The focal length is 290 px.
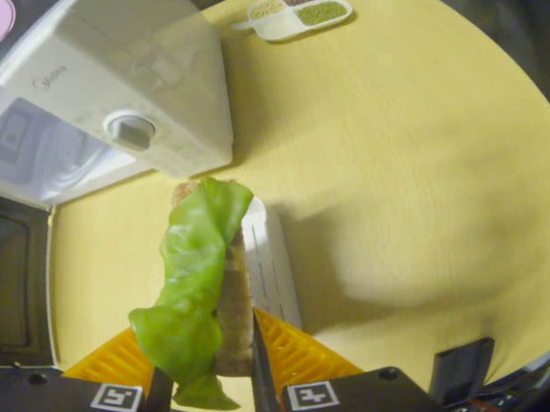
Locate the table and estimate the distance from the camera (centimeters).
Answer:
[420, 178], 23.9 centimeters

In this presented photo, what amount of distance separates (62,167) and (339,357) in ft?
1.73

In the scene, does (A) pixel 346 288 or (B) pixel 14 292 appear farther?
(B) pixel 14 292

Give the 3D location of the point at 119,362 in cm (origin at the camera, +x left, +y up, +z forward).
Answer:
(5.2, -6.7, 7.7)

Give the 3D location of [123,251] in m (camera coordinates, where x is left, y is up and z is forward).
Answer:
(0.205, -0.074, 0.345)

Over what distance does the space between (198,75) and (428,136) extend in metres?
0.25

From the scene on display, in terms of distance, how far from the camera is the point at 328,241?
0.838ft

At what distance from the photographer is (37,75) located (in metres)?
0.12

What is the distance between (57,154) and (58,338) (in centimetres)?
39.1

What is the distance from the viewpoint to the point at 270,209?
0.27 meters

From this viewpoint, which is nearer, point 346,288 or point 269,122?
point 346,288

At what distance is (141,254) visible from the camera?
33.1 cm

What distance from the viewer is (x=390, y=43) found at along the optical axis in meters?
0.29

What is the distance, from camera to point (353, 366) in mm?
88

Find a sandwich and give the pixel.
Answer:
(235, 294)

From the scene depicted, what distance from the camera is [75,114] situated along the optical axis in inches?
6.96

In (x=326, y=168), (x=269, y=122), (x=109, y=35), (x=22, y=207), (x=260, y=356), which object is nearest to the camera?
(x=260, y=356)

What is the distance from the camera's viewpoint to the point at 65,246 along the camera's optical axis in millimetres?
405

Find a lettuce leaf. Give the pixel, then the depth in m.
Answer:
(194,276), 0.107 m

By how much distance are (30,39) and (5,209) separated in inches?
17.01
